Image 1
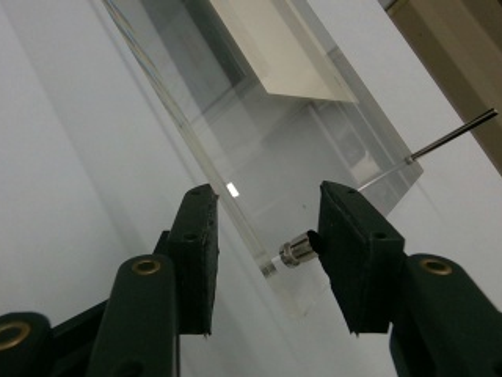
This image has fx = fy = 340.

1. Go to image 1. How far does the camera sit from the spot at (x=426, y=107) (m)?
About 0.373 m.
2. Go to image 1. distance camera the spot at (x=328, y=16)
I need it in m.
About 0.336 m.
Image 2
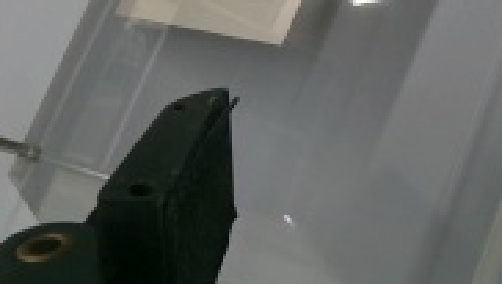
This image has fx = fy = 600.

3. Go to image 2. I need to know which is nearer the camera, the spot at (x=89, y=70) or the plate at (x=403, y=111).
The plate at (x=403, y=111).
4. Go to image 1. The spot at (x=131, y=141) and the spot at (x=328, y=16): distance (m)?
About 0.270 m.
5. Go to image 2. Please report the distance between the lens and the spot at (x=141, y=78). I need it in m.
About 0.242 m.
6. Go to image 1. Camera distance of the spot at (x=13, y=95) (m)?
About 0.134 m.
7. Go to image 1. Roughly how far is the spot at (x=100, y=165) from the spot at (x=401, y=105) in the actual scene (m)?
About 0.292 m.
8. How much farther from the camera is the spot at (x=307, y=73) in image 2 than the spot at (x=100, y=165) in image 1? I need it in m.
0.040 m.
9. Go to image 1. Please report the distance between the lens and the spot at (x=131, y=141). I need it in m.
About 0.151 m.
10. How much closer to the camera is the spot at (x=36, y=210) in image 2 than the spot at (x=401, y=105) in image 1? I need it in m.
0.071 m.
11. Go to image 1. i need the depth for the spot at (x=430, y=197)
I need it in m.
About 0.282 m.
